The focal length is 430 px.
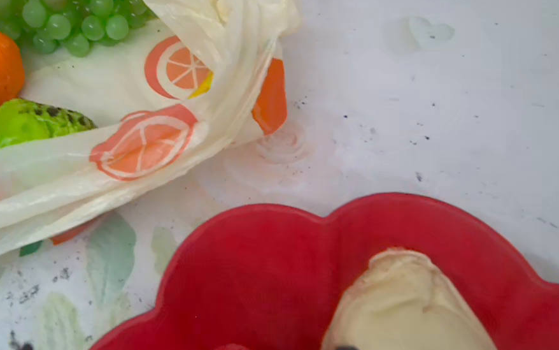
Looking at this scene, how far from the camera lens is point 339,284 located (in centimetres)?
22.8

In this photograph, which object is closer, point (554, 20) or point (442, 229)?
point (442, 229)

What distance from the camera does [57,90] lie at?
29.9 centimetres

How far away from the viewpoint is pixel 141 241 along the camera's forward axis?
0.249 metres

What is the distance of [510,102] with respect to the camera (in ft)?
1.084

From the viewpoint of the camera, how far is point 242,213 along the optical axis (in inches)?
8.27

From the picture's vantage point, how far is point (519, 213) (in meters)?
0.286

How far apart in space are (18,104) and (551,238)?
1.000 feet

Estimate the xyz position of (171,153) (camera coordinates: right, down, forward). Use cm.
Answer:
(-5.2, -0.9, 19.7)

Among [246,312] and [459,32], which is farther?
[459,32]

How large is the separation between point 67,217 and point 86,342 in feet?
0.217

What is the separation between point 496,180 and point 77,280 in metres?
0.255

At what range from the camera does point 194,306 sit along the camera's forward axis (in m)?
0.201

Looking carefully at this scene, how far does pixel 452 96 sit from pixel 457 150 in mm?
44

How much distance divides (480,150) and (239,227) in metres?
0.178

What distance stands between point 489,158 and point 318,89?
112 millimetres

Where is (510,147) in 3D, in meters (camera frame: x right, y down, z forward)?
(0.140, -0.018, 0.311)

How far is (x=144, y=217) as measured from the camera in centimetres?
25.7

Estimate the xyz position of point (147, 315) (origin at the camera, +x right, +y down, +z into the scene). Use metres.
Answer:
(-0.057, 0.056, 0.180)

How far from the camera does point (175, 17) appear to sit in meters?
0.260

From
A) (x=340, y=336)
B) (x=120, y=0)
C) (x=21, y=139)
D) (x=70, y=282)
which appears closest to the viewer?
(x=340, y=336)

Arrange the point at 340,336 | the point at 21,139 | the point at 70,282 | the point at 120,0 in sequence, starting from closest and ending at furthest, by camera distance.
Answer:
the point at 340,336 → the point at 21,139 → the point at 70,282 → the point at 120,0

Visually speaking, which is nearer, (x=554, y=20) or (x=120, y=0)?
(x=120, y=0)
